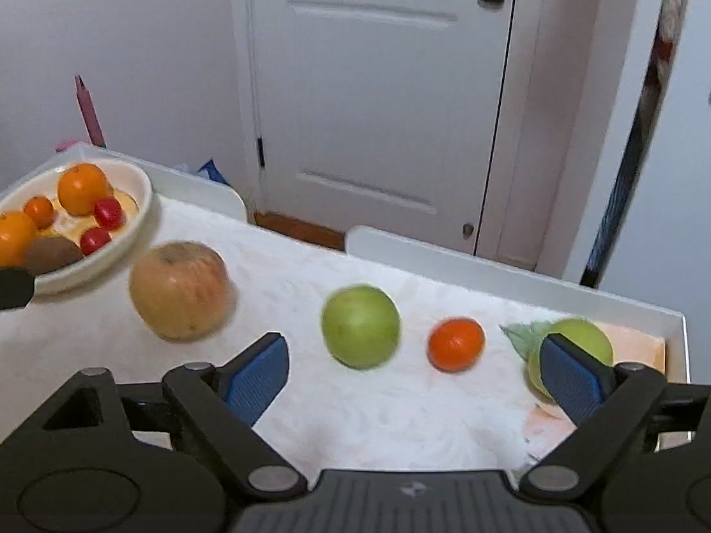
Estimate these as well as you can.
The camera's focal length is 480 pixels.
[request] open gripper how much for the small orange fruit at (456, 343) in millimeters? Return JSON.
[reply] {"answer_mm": 39}
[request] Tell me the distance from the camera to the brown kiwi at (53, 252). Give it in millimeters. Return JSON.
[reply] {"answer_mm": 313}
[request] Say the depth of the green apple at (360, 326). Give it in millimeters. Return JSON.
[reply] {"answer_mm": 296}
